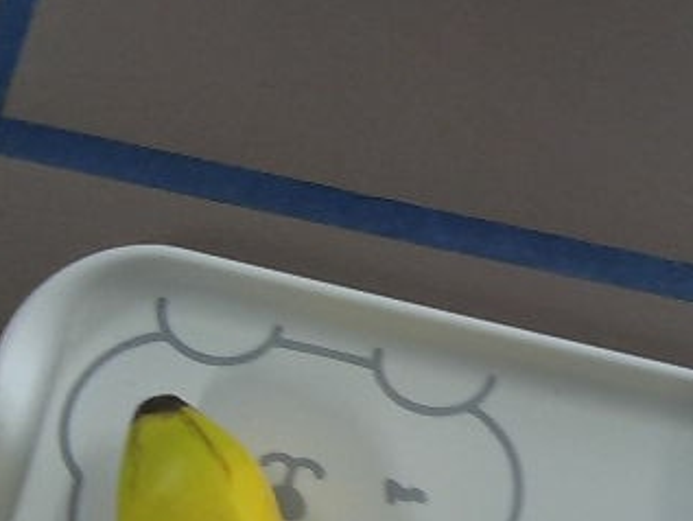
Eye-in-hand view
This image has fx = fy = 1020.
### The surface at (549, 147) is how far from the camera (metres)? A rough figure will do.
0.26 metres.

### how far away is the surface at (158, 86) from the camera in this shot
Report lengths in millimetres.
Around 273 millimetres.

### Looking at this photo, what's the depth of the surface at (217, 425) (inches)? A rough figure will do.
9 inches.

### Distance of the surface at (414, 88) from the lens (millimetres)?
Maybe 267 millimetres.

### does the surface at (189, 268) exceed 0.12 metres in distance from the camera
yes

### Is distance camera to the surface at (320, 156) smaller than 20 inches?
yes

